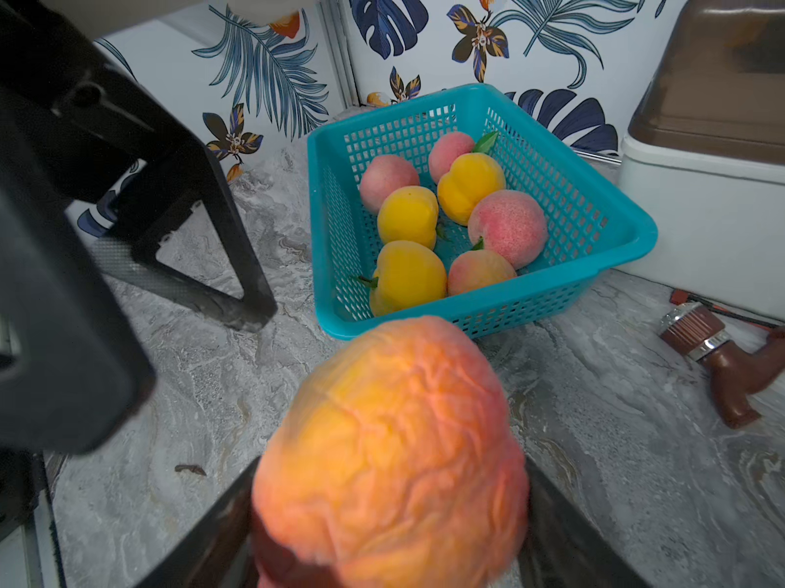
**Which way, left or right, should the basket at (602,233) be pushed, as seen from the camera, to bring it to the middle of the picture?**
left

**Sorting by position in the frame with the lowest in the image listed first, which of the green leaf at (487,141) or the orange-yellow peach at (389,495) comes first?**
the orange-yellow peach

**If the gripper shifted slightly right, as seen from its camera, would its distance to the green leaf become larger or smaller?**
smaller

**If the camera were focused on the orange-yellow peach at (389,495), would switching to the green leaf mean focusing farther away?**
yes

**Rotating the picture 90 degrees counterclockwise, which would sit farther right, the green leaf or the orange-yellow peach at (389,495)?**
the orange-yellow peach

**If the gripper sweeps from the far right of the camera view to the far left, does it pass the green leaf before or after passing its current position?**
before

